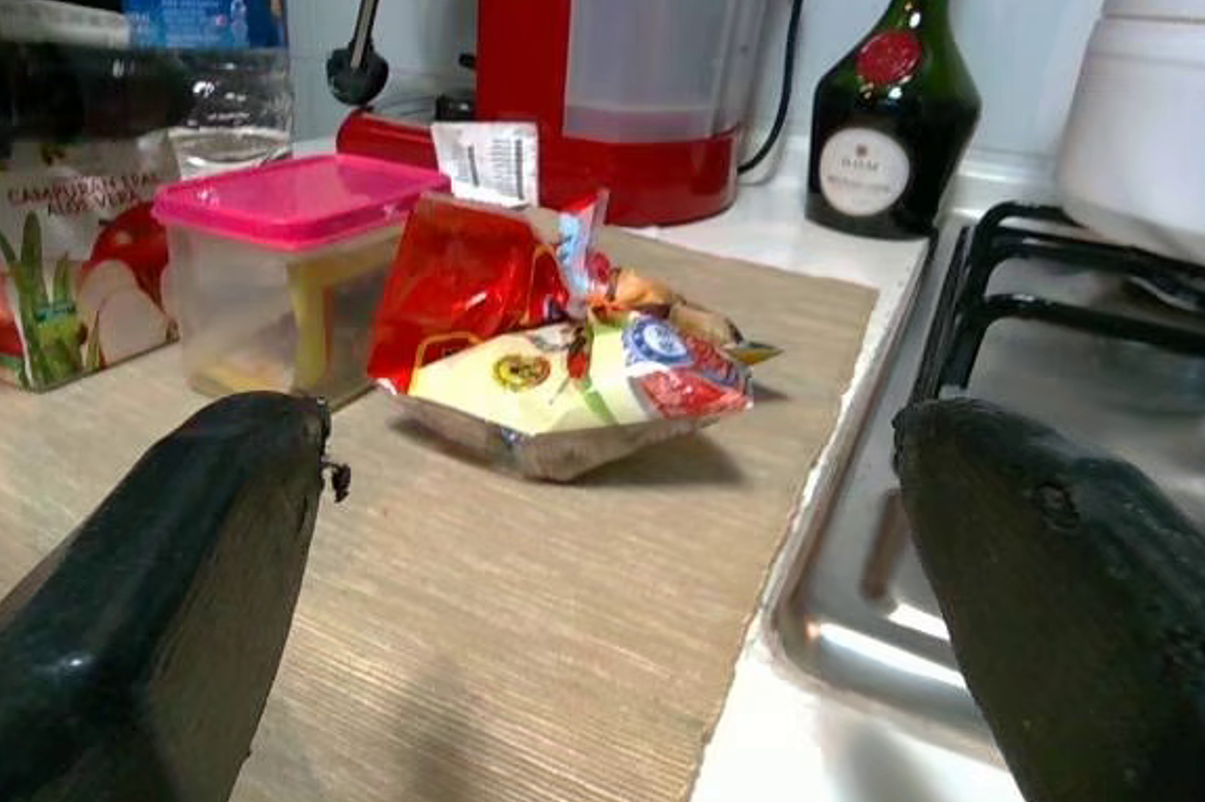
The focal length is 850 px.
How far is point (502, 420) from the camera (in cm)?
22.4
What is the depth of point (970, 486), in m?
0.085
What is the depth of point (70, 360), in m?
0.269
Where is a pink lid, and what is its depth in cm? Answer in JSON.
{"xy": [307, 202], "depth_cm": 25.1}
